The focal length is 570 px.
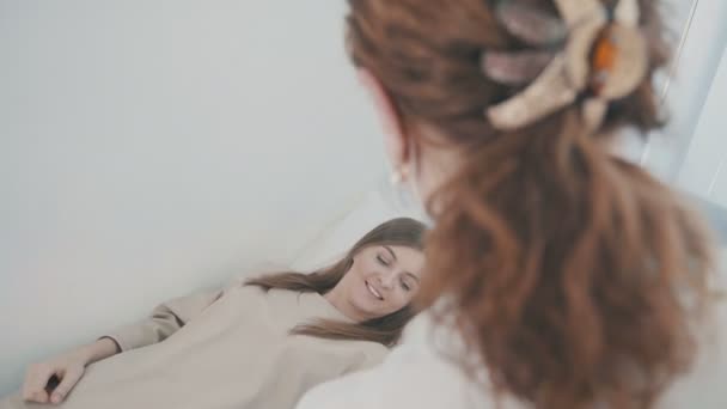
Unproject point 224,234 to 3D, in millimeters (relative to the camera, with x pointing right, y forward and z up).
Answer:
(-329, 1337, -72)

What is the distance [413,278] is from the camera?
1.15 m

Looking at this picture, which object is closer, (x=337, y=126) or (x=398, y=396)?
(x=398, y=396)

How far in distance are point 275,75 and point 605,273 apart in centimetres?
97

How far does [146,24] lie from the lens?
1015 mm

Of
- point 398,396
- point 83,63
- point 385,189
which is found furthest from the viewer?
point 385,189

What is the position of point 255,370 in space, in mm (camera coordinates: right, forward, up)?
(-197, 1030, -302)

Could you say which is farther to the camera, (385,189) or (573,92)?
(385,189)

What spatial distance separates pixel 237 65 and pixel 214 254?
1.47ft

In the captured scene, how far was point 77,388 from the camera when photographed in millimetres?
1001

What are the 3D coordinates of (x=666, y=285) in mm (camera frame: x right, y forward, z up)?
(236, 441, -63)

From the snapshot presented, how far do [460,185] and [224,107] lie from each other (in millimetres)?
856

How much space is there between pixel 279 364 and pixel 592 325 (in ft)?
2.37

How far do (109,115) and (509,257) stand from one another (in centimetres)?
86

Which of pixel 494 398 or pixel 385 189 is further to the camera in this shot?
pixel 385 189

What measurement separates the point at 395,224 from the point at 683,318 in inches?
32.0

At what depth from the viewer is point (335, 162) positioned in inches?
59.3

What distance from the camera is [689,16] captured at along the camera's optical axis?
1.22 metres

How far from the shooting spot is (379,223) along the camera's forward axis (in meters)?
1.42

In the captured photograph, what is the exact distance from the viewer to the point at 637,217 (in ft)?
1.40

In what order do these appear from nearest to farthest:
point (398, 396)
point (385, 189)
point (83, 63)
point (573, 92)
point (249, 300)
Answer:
point (573, 92)
point (398, 396)
point (83, 63)
point (249, 300)
point (385, 189)

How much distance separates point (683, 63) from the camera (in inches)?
48.8

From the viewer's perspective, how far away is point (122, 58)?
1.01 m
